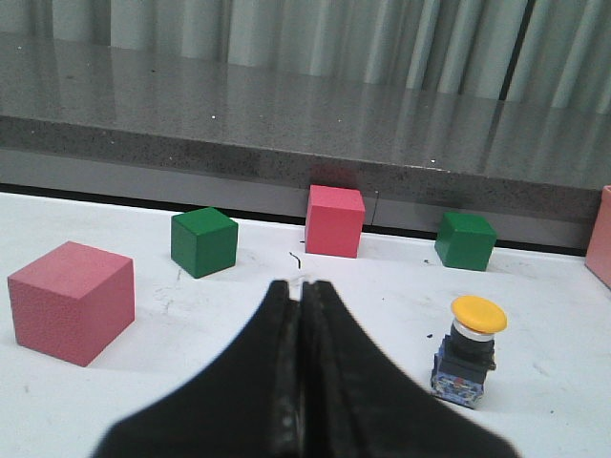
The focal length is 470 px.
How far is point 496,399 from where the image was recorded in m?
0.359

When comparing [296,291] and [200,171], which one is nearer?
[296,291]

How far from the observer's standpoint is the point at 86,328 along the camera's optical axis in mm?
326

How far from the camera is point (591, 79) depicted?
1.160 meters

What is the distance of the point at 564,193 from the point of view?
570mm

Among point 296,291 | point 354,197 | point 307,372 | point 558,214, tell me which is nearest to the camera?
point 307,372

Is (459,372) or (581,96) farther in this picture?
(581,96)

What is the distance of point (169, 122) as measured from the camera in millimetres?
595

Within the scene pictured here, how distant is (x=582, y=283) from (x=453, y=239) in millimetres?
163

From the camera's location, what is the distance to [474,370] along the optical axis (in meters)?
0.330

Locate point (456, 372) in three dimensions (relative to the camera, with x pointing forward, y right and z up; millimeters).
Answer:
(334, 107, -117)

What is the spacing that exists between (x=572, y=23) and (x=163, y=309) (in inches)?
44.98

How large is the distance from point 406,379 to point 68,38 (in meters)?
1.256

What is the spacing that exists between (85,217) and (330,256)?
284mm

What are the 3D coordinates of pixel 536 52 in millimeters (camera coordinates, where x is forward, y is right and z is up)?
(1128, 549, 370)

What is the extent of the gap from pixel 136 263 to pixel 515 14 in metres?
1.028

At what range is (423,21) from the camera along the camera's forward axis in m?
1.095

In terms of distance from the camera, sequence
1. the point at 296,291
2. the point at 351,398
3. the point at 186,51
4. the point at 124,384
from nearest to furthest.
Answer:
the point at 351,398
the point at 124,384
the point at 296,291
the point at 186,51

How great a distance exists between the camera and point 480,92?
3.802 ft

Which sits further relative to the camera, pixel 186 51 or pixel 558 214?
pixel 186 51

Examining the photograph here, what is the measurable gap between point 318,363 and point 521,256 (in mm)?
569

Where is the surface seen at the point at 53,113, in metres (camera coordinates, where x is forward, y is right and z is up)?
(0.564, -0.302, 0.113)

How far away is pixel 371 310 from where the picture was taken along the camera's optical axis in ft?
1.458
